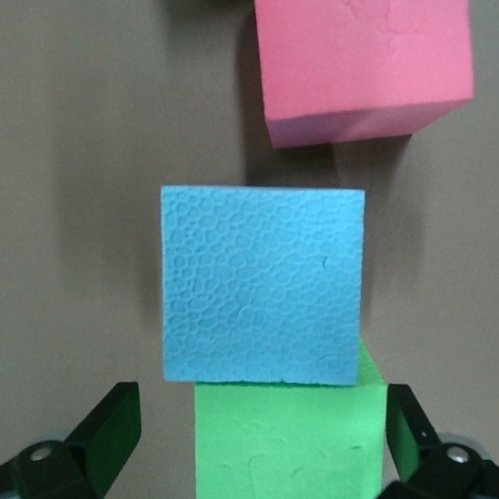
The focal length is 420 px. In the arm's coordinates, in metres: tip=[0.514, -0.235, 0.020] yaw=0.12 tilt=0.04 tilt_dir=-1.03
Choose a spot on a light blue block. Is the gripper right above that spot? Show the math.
Light blue block: pixel (263, 260)
Going straight down, the gripper lands at: (263, 407)
Error right in the image ≈ 0.004 m
Error up in the image ≈ 0.064 m
Image right, in the arm's axes = (cos(yaw), sin(yaw)) = (cos(0.12), sin(0.12)) = (0.993, 0.120)
Image up, in the arm's axes = (-sin(yaw), cos(yaw)) = (-0.120, 0.993)
Move = error right × image right + error up × image up = 0.004 × (0.993, 0.120) + 0.064 × (-0.120, 0.993) = (-0.004, 0.064) m
Target = tip + move = (0.514, -0.235) + (-0.004, 0.064) = (0.510, -0.171) m
Length of the move = √((-0.004)² + 0.064²) = 0.064 m
Lined up (within 0.02 m)? 0.064 ≥ 0.02, so no
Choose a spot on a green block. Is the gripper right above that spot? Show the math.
Green block: pixel (276, 444)
Going straight down, the gripper lands at: (263, 407)
Error right in the image ≈ 0.006 m
Error up in the image ≈ 0.004 m
Image right, in the arm's axes = (cos(yaw), sin(yaw)) = (cos(0.12), sin(0.12)) = (0.993, 0.120)
Image up, in the arm's axes = (-sin(yaw), cos(yaw)) = (-0.120, 0.993)
Move = error right × image right + error up × image up = 0.006 × (0.993, 0.120) + 0.004 × (-0.120, 0.993) = (0.005, 0.005) m
Target = tip + move = (0.514, -0.235) + (0.005, 0.005) = (0.519, -0.230) m
Length of the move = √(0.005² + 0.005²) = 0.007 m
Lined up (within 0.02 m)? 0.007 < 0.02, so yes
